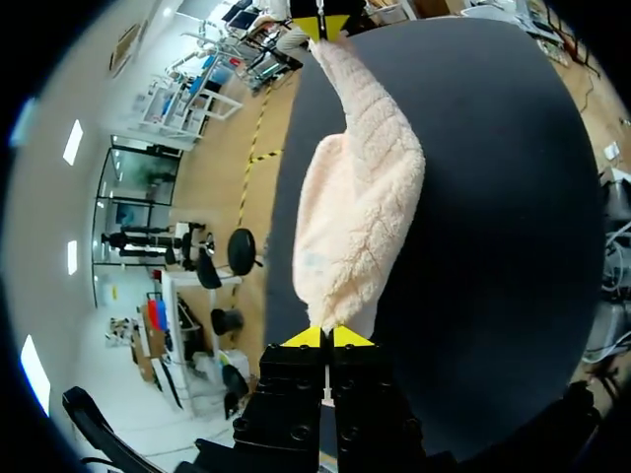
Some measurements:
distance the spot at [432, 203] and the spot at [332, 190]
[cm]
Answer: Around 16.6 cm.
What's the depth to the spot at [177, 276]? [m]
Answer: Depth: 1.447 m.
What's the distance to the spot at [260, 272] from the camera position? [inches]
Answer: Depth: 64.2 in.
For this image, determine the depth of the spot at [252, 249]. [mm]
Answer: Estimated at 1188 mm.
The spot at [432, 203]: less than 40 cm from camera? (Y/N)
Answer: Y.
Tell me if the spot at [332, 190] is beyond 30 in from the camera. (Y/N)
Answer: N.
